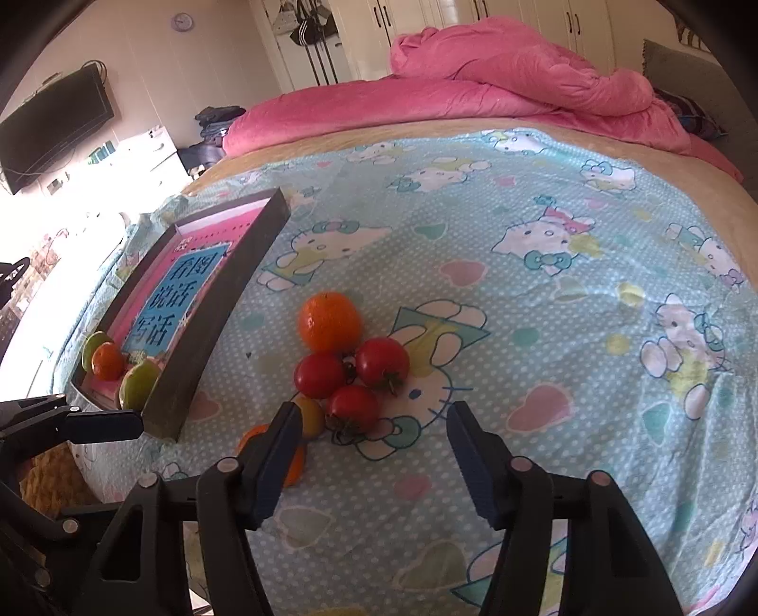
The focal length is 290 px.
- true width of the red tomato near 320,375: 32 millimeters
- direct distance the red tomato near 320,375–the patterned sheet near 551,287: 170 millimeters
- depth reading for the patterned sheet: 182 millimeters
